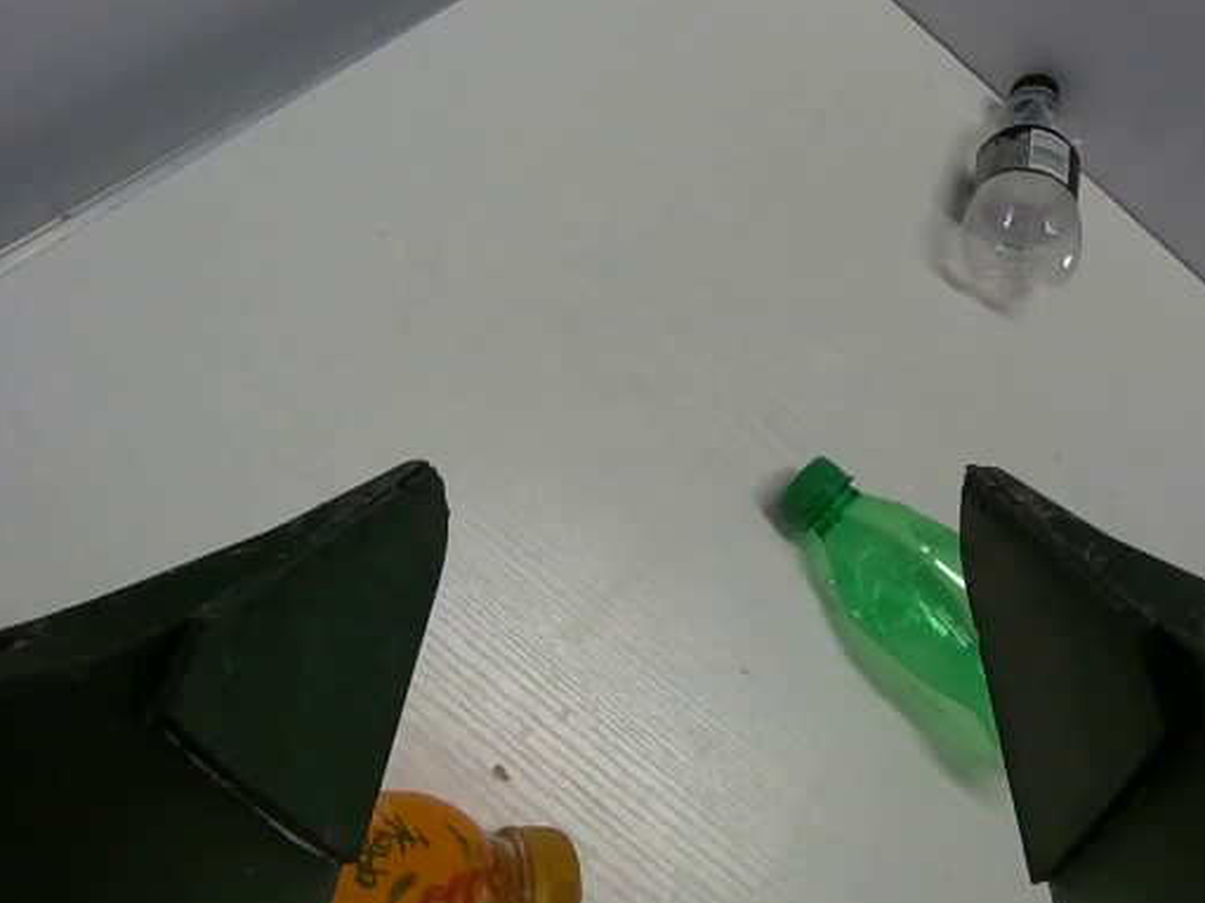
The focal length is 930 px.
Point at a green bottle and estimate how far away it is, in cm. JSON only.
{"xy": [904, 597], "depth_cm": 38.2}
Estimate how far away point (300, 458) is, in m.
0.342
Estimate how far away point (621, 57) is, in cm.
48.3
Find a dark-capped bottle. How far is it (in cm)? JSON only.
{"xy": [1022, 213], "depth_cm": 48.0}
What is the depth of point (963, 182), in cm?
54.7
